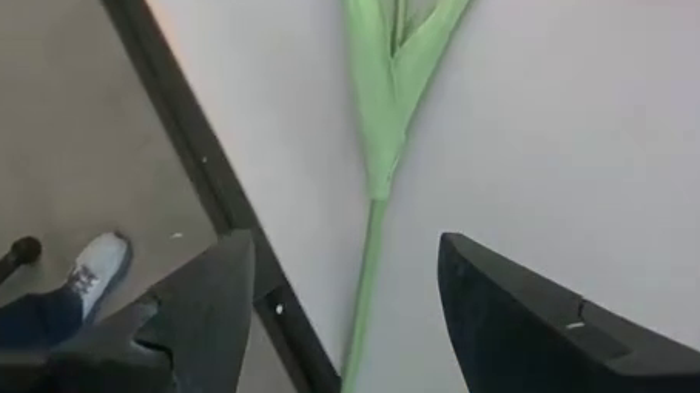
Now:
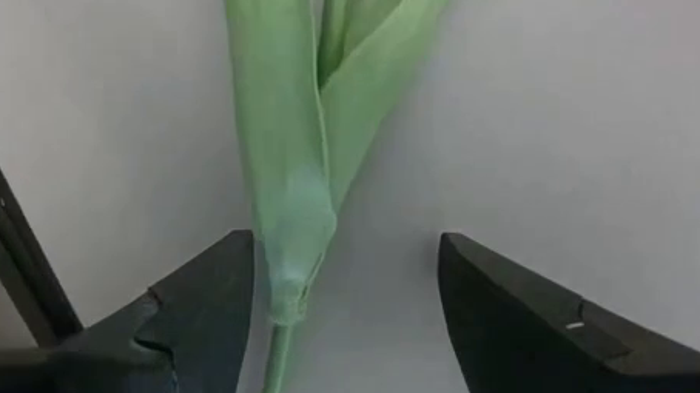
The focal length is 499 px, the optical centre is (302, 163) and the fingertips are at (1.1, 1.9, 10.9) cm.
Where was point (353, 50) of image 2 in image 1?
[412, 33]
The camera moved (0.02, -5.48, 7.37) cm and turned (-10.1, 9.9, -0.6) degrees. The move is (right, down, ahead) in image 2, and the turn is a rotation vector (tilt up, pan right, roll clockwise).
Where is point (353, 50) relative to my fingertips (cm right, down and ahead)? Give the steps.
Match in image 1: (412, 33)
Lens distortion: small
With the camera's turn undone = (412, 33) rotated by (10.1, -9.9, 0.6) degrees = (330, -61)
Parallax in y = -61 - 50 = -111 px
Pixels from centre = -61 - 163 = -224 px
Depth = (focal length × move down - pixels from centre × move ahead) / parallax = (499 × (-5.48) - (-224) × 7.37) / (-111) = (-2734.52 - (-1650.88)) / (-111) = -1083.64 / (-111) = 9.8 cm
Right of the camera = (x - centre x) × depth / focal length = (353 - 302) × 9.8 / 499 = 1.0 cm
Down from the camera = (y - centre y) × depth / focal length = (50 - 163) × 9.8 / 499 = -2.2 cm
From the fingertips = (right, down, depth) - fingertips = (1.0, -2.2, 9.8) - (1.1, 1.9, 10.9) = (-0.1, -4.1, -1.1) cm
Would the fingertips close on that exact spot? no
